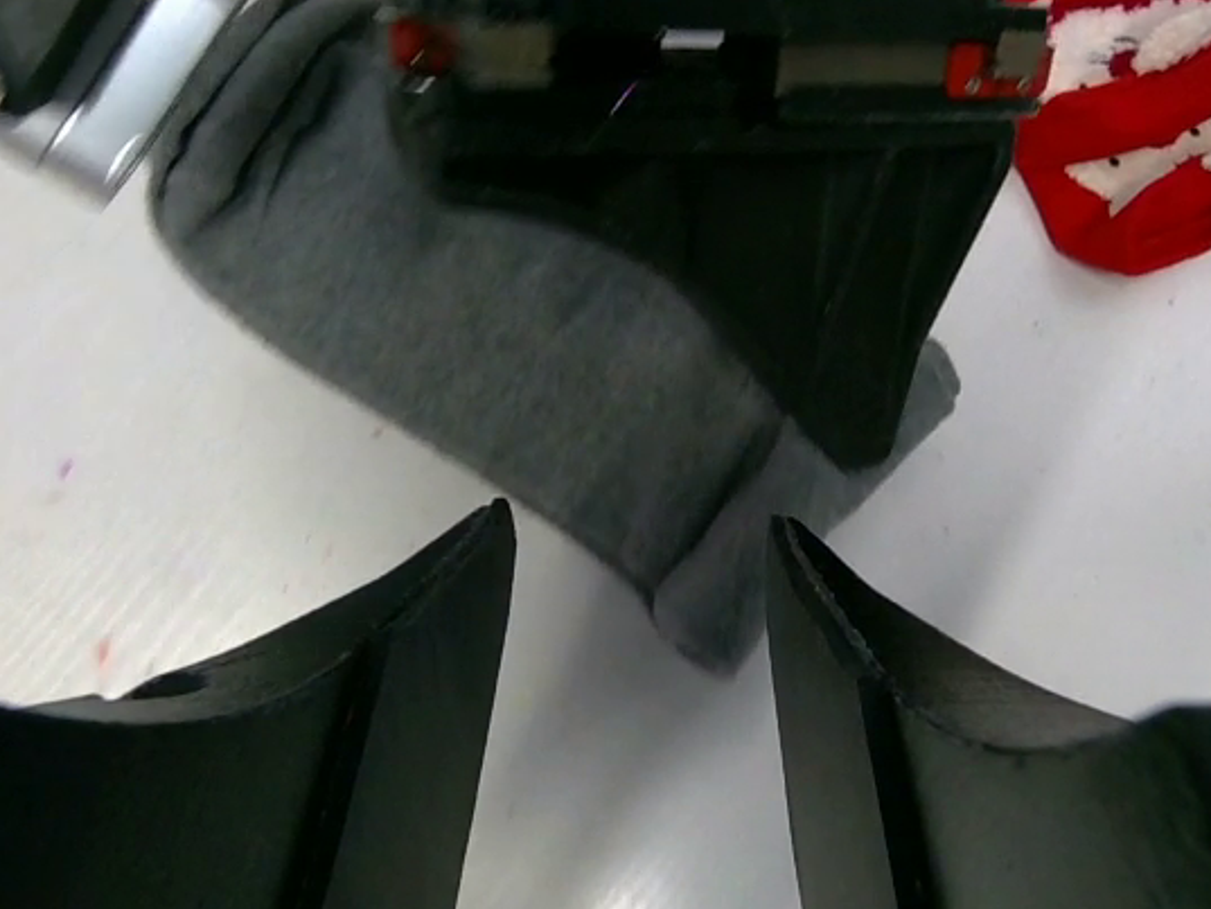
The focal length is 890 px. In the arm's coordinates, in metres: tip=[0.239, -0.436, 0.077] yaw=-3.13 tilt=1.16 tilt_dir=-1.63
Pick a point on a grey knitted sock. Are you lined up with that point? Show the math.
Grey knitted sock: at (504, 337)
Where the gripper would land, going straight down: (608, 570)
Error right in the picture: about -0.027 m
Error up in the picture: about 0.055 m
Picture right, in the arm's axes = (cos(yaw), sin(yaw)) = (cos(-3.13), sin(-3.13)) = (-1.000, -0.012)
Picture up, in the arm's axes = (-sin(yaw), cos(yaw)) = (0.012, -1.000)
Move = error right * picture right + error up * picture up = -0.027 * (-1.000, -0.012) + 0.055 * (0.012, -1.000) = (0.028, -0.055) m
New position = tip + move = (0.239, -0.436) + (0.028, -0.055) = (0.267, -0.491) m
Length of the move = sqrt(0.028^2 + (-0.055)^2) = 0.062 m
Lined up (within 0.02 m)? 0.062 >= 0.02, so no
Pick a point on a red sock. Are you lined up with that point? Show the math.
Red sock: at (1151, 156)
Where the gripper would land, going straight down: (608, 570)
Error right in the picture: about 0.148 m
Error up in the picture: about 0.118 m
Picture right, in the arm's axes = (cos(yaw), sin(yaw)) = (cos(-3.13), sin(-3.13)) = (-1.000, -0.012)
Picture up, in the arm's axes = (-sin(yaw), cos(yaw)) = (0.012, -1.000)
Move = error right * picture right + error up * picture up = 0.148 * (-1.000, -0.012) + 0.118 * (0.012, -1.000) = (-0.147, -0.120) m
New position = tip + move = (0.239, -0.436) + (-0.147, -0.120) = (0.092, -0.556) m
Length of the move = sqrt((-0.147)^2 + (-0.120)^2) = 0.190 m
Lined up (within 0.02 m)? 0.190 >= 0.02, so no
